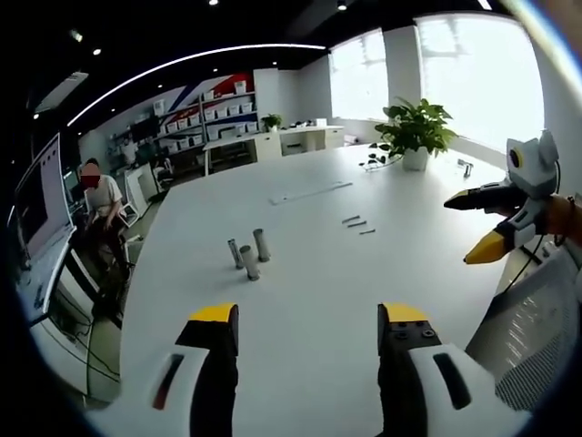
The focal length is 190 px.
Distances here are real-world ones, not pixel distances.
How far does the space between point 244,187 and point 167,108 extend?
18.304 ft

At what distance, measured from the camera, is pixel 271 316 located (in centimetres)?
25.9

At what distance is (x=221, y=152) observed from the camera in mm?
4097

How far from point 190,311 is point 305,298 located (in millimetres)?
199

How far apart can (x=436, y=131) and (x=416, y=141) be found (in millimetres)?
118

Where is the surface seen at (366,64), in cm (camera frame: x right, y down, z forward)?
(113.8, -286.6, 248.9)

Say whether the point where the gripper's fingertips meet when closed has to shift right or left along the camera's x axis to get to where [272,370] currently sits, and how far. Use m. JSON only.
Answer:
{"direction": "left", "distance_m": 0.042}

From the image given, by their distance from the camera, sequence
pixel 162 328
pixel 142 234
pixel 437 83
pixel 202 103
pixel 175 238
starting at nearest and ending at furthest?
pixel 162 328 < pixel 175 238 < pixel 437 83 < pixel 142 234 < pixel 202 103

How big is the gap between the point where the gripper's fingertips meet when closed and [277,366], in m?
0.15

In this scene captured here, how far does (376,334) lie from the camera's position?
21.7 centimetres

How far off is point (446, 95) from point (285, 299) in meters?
2.79

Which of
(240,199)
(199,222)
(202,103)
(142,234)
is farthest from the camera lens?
(202,103)

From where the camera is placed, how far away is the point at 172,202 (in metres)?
0.69

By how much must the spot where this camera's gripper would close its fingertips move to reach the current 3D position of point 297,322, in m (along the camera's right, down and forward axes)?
(-0.012, 0.085, 0.132)

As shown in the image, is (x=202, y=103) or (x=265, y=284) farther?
(x=202, y=103)

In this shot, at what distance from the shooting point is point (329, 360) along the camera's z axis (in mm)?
195

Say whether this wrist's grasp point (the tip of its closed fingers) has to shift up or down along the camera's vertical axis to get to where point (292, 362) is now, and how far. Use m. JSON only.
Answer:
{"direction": "down", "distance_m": 0.119}

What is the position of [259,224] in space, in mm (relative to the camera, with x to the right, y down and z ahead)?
(-112, 7, 483)

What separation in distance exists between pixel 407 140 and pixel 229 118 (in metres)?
5.08

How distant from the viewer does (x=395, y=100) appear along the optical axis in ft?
7.46

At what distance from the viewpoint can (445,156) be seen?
1.14m

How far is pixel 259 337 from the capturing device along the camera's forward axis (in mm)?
228

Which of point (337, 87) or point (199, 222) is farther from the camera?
point (337, 87)

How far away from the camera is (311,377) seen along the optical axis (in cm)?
17.6

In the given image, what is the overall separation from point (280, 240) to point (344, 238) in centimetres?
13.8

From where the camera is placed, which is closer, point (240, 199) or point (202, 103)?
point (240, 199)

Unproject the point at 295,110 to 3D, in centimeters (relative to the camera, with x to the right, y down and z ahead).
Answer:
(-24.8, -328.9, 502.9)
